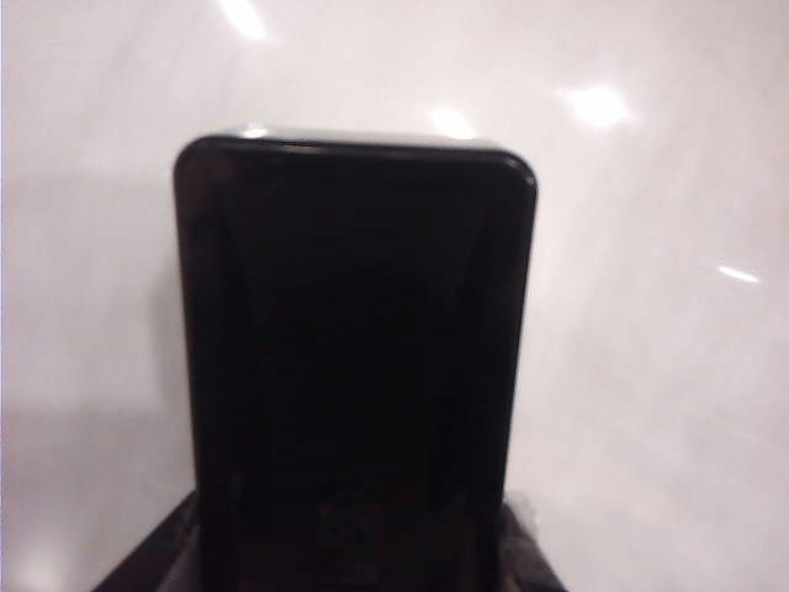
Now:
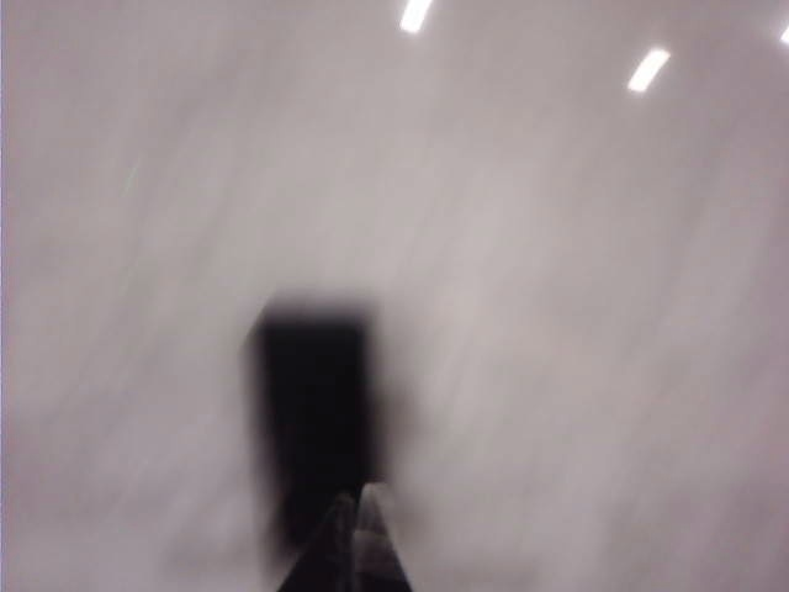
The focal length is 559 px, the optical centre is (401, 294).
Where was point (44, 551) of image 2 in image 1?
out of view
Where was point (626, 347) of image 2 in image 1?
[668, 391]
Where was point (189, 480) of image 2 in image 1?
out of view
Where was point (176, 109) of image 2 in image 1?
out of view
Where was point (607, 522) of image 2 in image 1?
out of view
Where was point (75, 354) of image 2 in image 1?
out of view
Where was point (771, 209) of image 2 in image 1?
out of view
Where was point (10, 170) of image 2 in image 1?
out of view
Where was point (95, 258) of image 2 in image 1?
out of view
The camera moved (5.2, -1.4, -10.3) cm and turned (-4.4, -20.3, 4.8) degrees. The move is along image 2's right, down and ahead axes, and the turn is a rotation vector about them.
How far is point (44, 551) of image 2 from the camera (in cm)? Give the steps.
Same point in image 1: out of view, so can't triangulate
Depth by eye ≈ 29.6 cm
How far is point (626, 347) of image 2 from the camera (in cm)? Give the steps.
Same point in image 1: (668, 391)
Lens distortion: small
Corrected for the turn = (668, 391) rotated by (4.4, 20.3, -4.8) degrees = (980, 330)
Parallax in x = 980 - 626 = 354 px
Pixels from centre = 980 - 401 = 579 px
Depth = (focal length × move right - pixels from centre × move ahead) / parallax = (559 × 5.2 - 579 × (-10.3)) / 354 = (2906.8 - (-5963.7)) / 354 = 8870.5 / 354 = 25.1 cm
